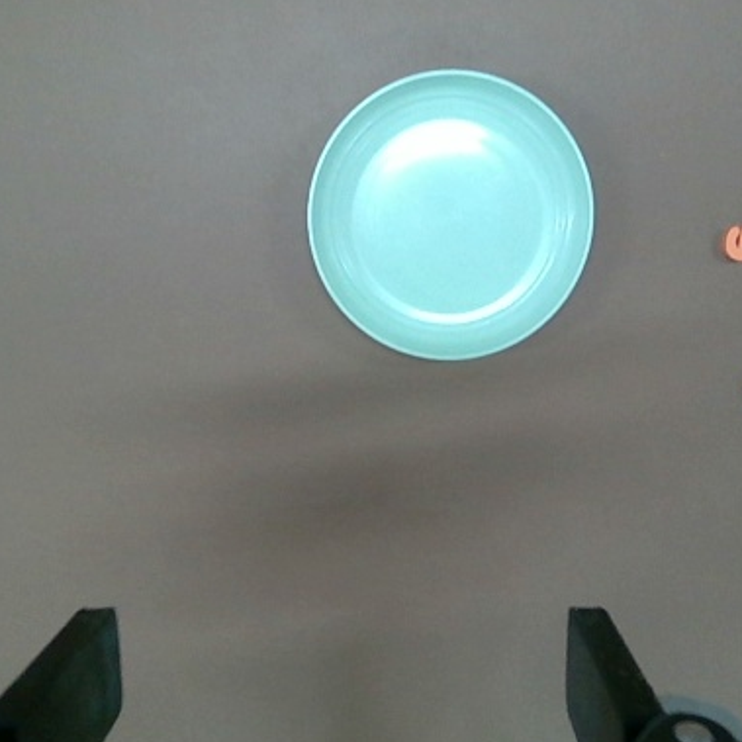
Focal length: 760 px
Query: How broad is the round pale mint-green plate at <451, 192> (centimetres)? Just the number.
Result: 19.8
